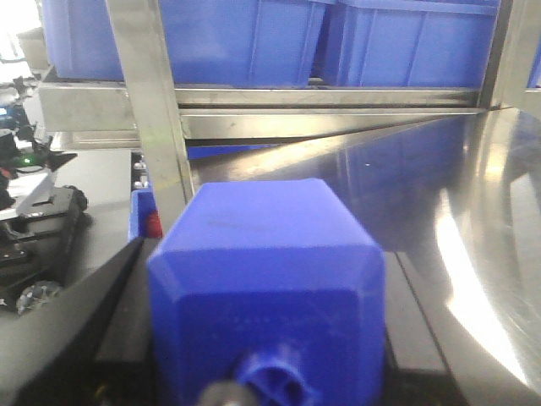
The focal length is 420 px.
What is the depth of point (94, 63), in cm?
62.0
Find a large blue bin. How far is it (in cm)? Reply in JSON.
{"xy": [267, 279], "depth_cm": 6.8}
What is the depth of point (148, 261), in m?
0.072
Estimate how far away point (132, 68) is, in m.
0.555
